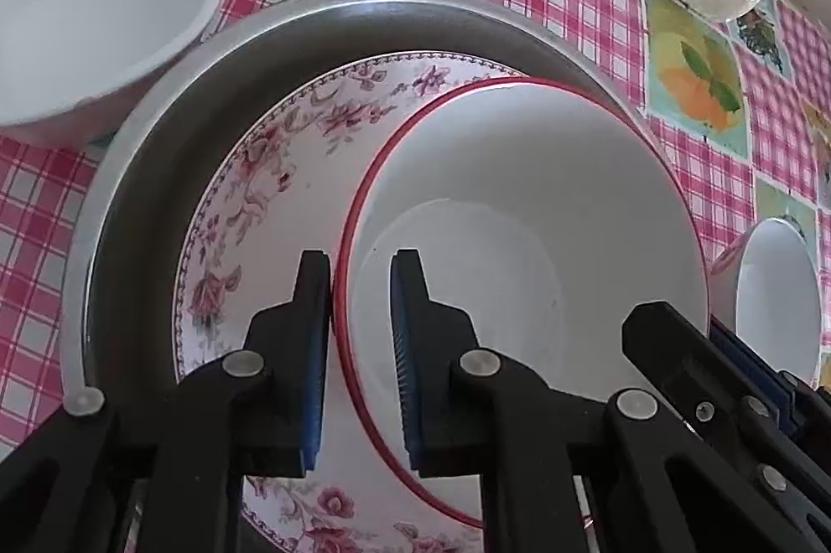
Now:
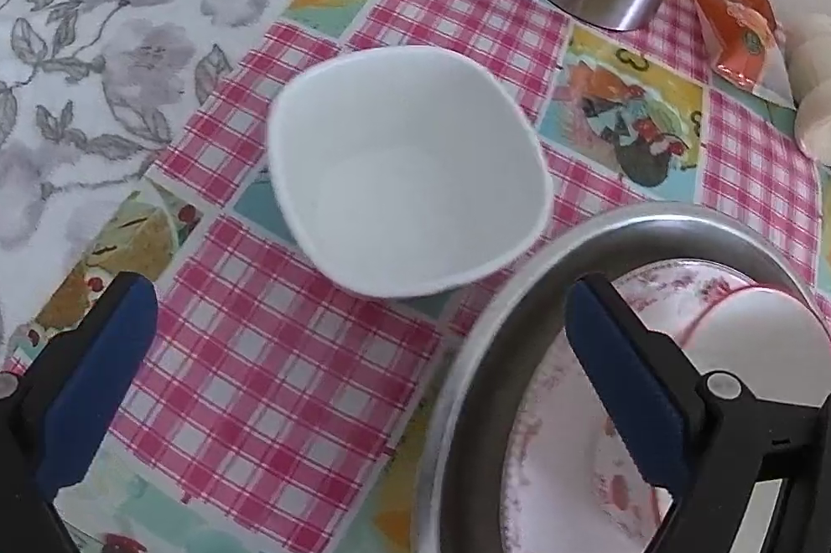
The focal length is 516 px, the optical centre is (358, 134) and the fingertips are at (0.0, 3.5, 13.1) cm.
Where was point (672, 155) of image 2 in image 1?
out of view
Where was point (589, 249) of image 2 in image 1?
[272, 45]
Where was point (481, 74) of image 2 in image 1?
out of view
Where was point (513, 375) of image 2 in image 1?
[185, 208]
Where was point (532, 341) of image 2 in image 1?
[202, 165]
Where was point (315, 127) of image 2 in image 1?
out of view
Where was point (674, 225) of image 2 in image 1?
[397, 10]
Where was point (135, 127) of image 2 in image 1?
out of view
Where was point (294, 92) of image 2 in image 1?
out of view
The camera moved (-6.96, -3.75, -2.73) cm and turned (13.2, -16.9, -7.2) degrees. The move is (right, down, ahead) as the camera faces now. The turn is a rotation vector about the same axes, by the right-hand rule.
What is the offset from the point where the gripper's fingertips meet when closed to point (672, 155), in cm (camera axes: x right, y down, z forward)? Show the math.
Same point in image 1: out of view, so can't triangulate
Depth: about 29.0 cm
Right of the camera: about 20.4 cm
Down from the camera: about 1.3 cm
From the fingertips = (right, down, depth) - fingertips = (20.4, 1.3, 29.0) - (0.0, 3.5, 13.1) = (20.4, -2.2, 15.9) cm
If I closed now, would that point be between the fingertips? no
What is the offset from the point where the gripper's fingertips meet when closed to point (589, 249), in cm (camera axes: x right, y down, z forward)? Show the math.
Same point in image 1: (272, 45)
Lens distortion: too large to triangulate
Depth: about 18.7 cm
Right of the camera: about 9.2 cm
Down from the camera: about 4.6 cm
From the fingertips = (right, down, depth) - fingertips = (9.2, 4.6, 18.7) - (0.0, 3.5, 13.1) = (9.2, 1.1, 5.6) cm
If I closed now, would that point be between the fingertips? no
